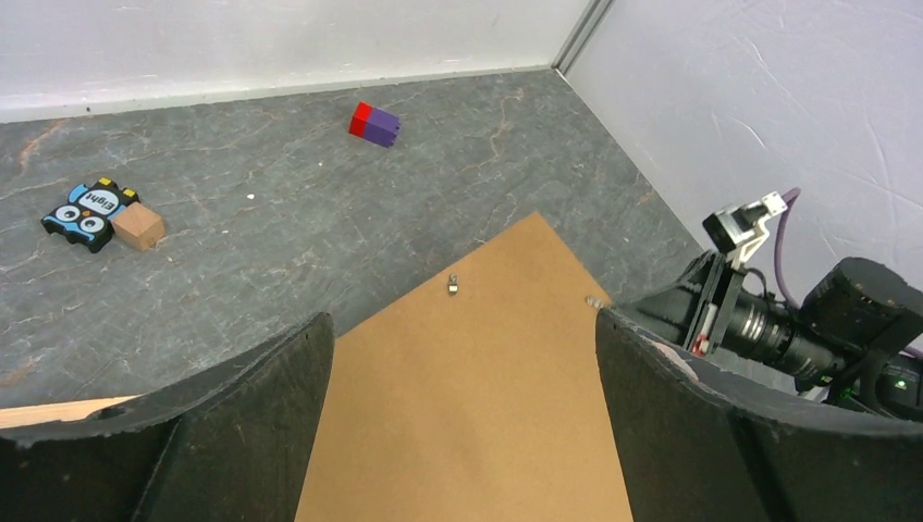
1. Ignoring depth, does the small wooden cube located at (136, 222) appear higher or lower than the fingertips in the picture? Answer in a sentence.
The small wooden cube located at (136, 222) is higher in the picture.
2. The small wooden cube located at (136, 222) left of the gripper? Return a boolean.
True
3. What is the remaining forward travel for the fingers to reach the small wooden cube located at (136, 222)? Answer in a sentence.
The forward offset of the small wooden cube located at (136, 222) from the gripper's fingertips along the gripper's pointing direction is 232mm.
